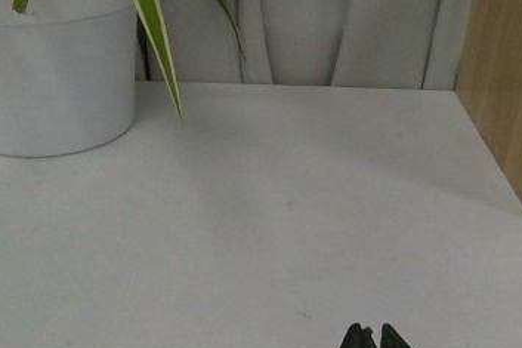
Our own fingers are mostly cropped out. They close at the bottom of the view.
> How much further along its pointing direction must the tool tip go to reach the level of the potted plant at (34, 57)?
355 mm
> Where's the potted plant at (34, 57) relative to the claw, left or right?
left
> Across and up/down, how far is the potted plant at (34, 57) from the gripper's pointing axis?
left by 207 mm, down by 35 mm
